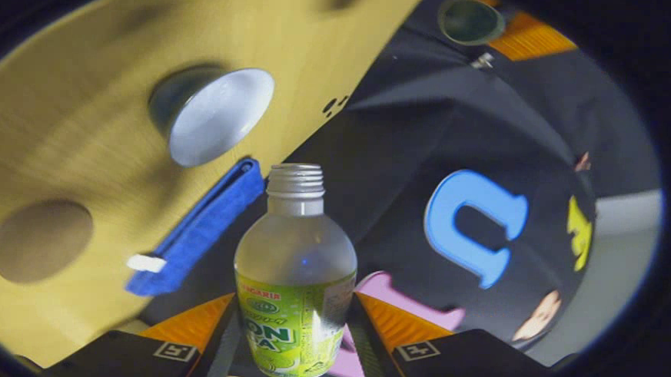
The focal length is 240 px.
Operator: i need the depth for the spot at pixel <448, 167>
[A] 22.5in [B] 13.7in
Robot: [A]
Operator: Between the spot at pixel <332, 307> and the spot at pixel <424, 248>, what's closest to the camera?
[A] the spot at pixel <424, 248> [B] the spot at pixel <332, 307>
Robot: [B]
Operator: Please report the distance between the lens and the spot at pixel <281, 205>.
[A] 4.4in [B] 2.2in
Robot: [A]
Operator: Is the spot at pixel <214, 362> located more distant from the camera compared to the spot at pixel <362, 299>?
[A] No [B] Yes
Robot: [A]
